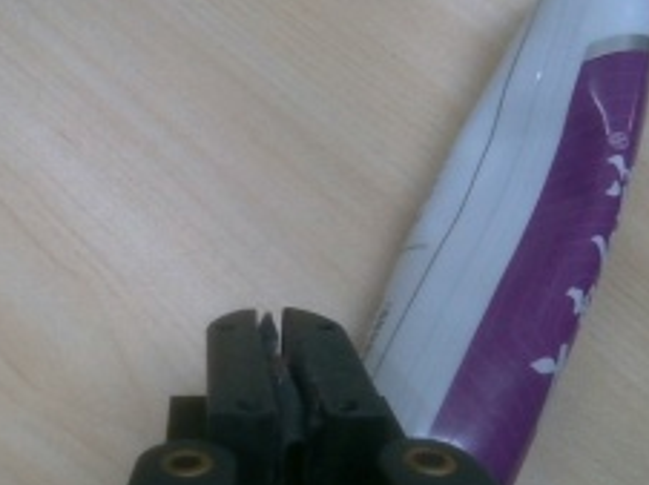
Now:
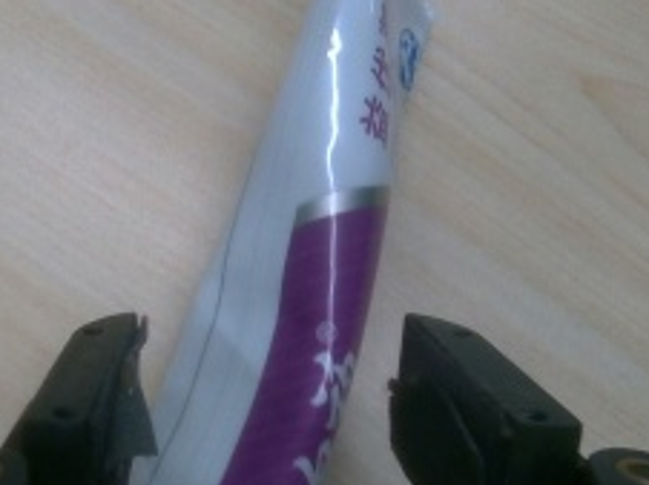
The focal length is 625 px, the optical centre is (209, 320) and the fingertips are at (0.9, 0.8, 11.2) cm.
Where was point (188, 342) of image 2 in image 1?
[452, 174]
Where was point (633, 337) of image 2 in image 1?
out of view
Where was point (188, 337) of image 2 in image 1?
[451, 171]
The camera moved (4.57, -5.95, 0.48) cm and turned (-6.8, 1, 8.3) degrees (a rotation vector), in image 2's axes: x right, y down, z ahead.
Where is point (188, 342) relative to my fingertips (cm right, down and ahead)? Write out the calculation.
Match in image 1: (452, 174)
Lens distortion: small
Without the rotation = (452, 174) rotated by (6.8, -1, -8.3) degrees = (419, 60)
Parallax in y = 60 - 342 = -282 px
Pixels from centre = 60 - 320 = -260 px
Depth = (focal length * move down - pixels from centre * move ahead) / parallax = (625 * (-5.95) - (-260) * 0.48) / (-282) = (-3718.75 - (-124.8)) / (-282) = -3593.95 / (-282) = 12.7 cm
Right of the camera = (x - centre x) * depth / focal length = (188 - 209) * 12.7 / 625 = -0.4 cm
Down from the camera = (y - centre y) * depth / focal length = (342 - 320) * 12.7 / 625 = 0.4 cm
From the fingertips = (right, down, depth) - fingertips = (-0.4, 0.4, 12.7) - (0.9, 0.8, 11.2) = (-1.3, -0.4, 1.5) cm
Between the fingers? no
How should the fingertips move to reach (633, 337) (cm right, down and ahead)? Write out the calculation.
Match in image 1: out of view, so can't triangulate
Estimated depth: about 14.0 cm
Right of the camera = (x - centre x) * depth / focal length = (633 - 209) * 14.0 / 625 = 9.5 cm
Down from the camera = (y - centre y) * depth / focal length = (337 - 320) * 14.0 / 625 = 0.4 cm
From the fingertips = (right, down, depth) - fingertips = (9.5, 0.4, 14.0) - (0.9, 0.8, 11.2) = (8.6, -0.4, 2.8) cm
Between the fingers? no
